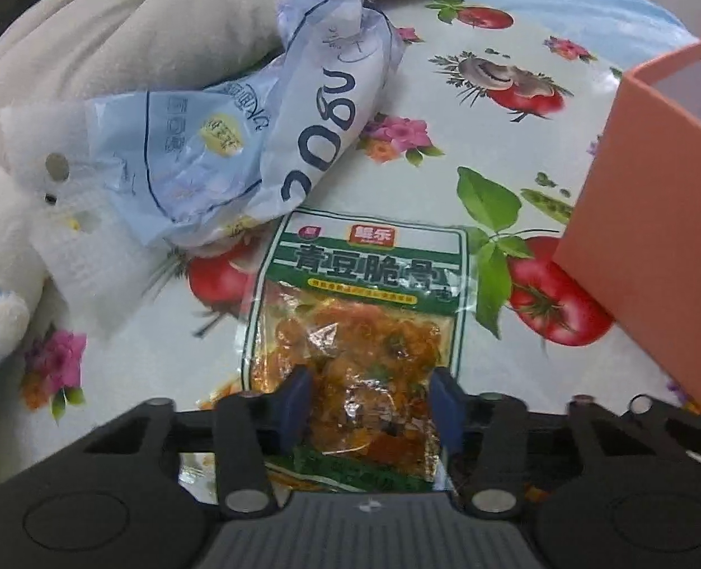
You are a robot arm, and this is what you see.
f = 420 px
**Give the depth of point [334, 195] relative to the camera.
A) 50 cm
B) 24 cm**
B

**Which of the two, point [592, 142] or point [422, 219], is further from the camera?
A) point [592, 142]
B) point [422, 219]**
A

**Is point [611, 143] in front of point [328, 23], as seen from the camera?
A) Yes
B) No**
A

